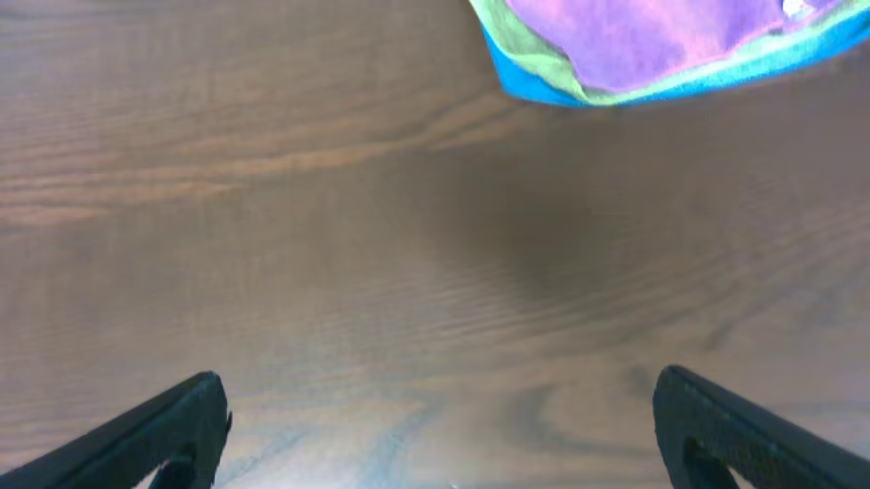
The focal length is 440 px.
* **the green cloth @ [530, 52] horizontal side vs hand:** Right.
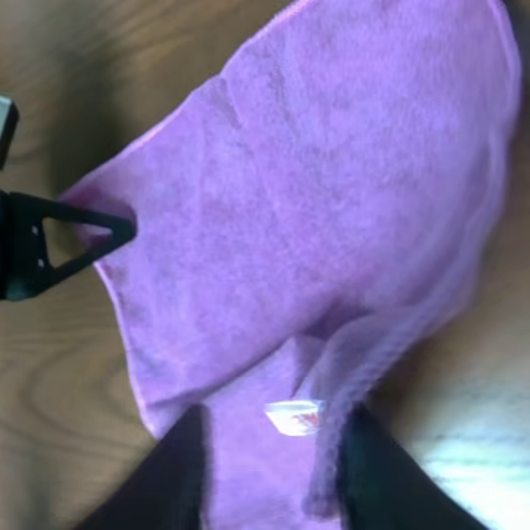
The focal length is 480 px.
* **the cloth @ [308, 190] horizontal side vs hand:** Right.
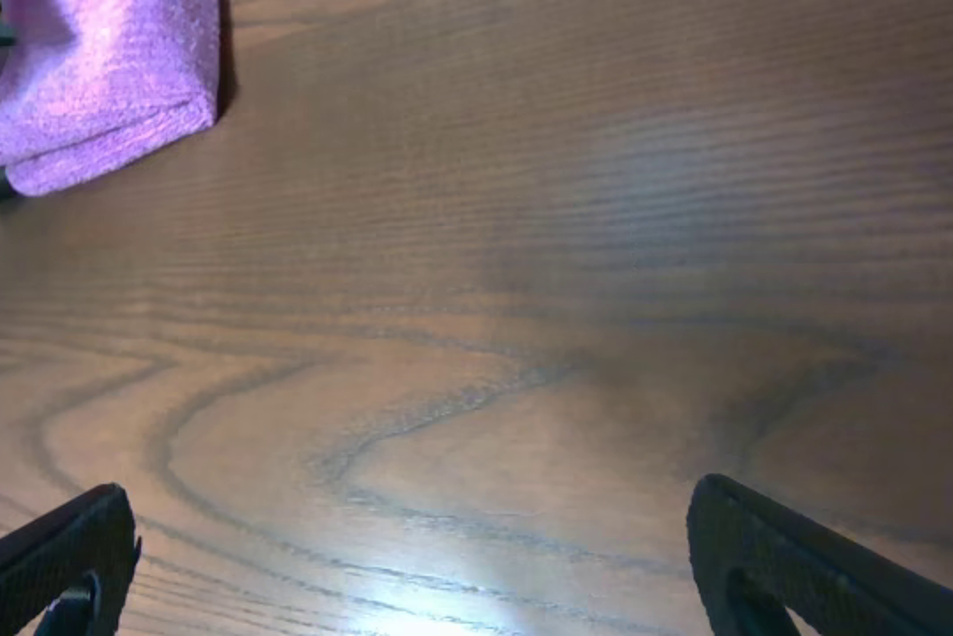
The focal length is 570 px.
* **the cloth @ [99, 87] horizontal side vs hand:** Left.
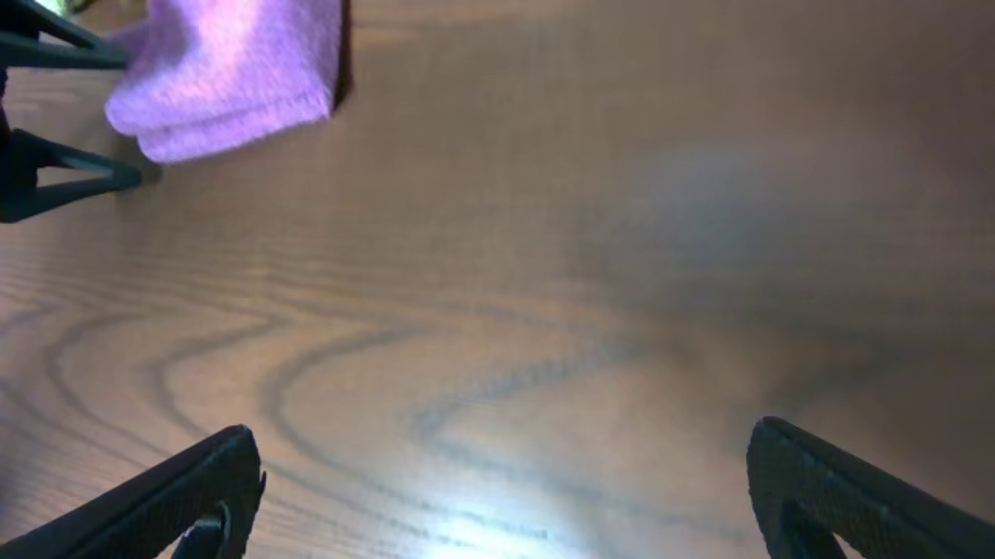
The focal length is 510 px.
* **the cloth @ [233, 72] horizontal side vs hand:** Left.
